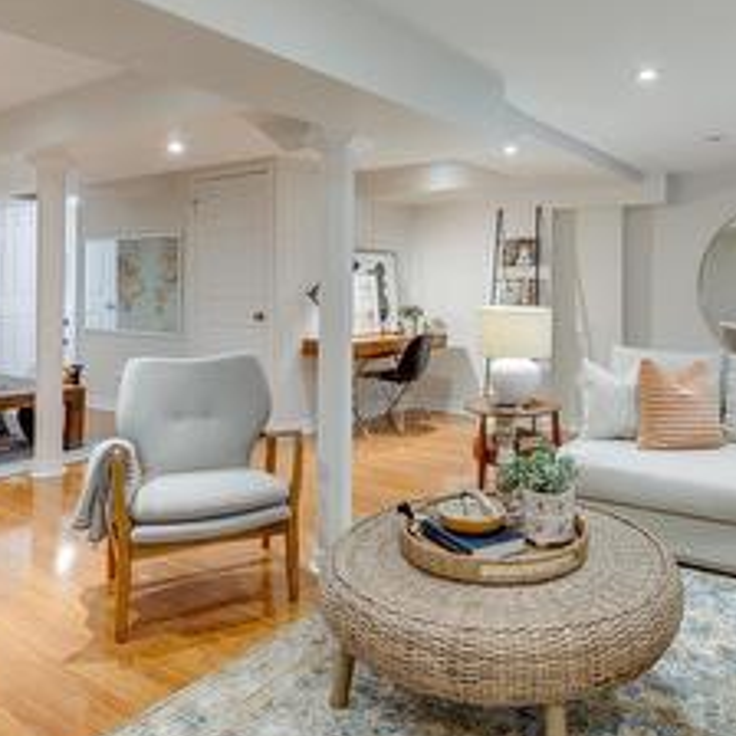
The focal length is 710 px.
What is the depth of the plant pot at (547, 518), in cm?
208.6
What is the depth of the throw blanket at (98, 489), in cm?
263.7
